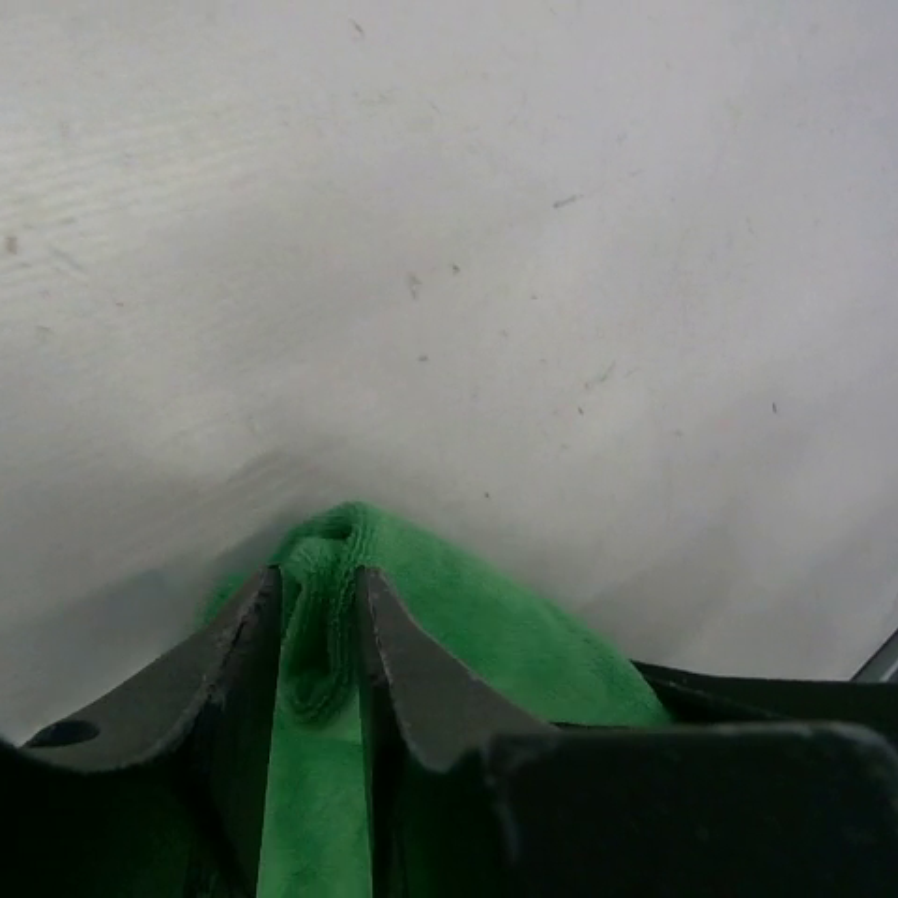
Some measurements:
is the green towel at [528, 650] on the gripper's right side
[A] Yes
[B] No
A
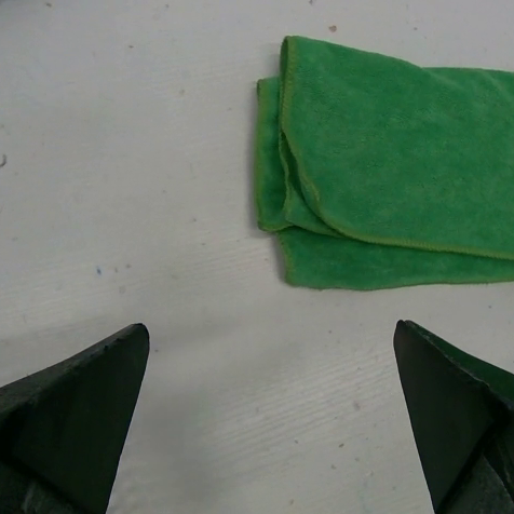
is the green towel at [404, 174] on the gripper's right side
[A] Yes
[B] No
A
